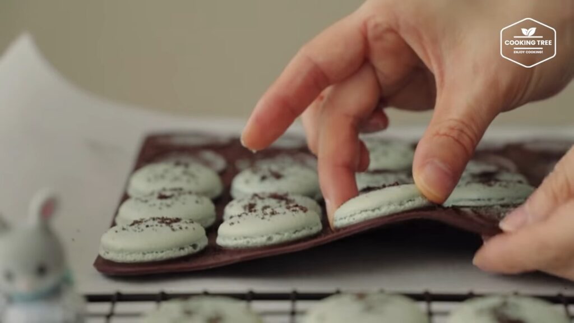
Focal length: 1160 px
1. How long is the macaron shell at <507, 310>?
I'd guess 4.1cm.
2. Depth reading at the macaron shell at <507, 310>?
It's roughly 43.6cm from the lens.
